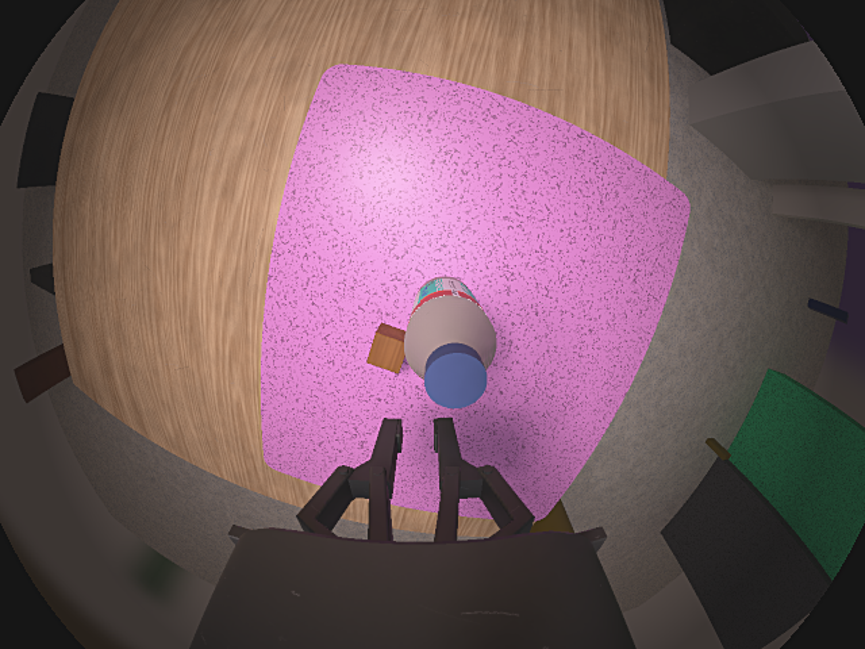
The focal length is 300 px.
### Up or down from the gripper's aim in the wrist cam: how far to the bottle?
5.2 cm up

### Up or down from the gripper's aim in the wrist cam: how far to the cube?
0.3 cm up

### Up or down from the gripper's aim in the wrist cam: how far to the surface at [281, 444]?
15.2 cm down

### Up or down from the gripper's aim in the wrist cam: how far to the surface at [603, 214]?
13.3 cm up

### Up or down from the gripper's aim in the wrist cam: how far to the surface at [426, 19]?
34.7 cm up

